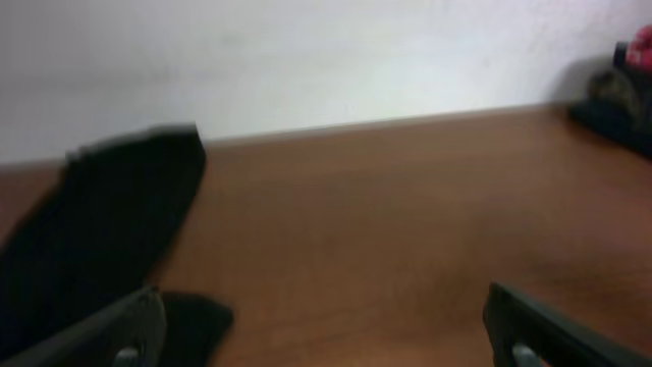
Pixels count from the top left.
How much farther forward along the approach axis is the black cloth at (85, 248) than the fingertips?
24.5 centimeters more.
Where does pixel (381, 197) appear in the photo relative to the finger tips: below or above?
In the photo, pixel (381, 197) is above the finger tips.
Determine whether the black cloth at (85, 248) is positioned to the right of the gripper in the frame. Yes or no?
No.
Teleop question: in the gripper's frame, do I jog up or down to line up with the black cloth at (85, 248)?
Move the gripper down.
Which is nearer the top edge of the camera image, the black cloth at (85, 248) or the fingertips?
The black cloth at (85, 248) is nearer the top of the camera image than the fingertips.
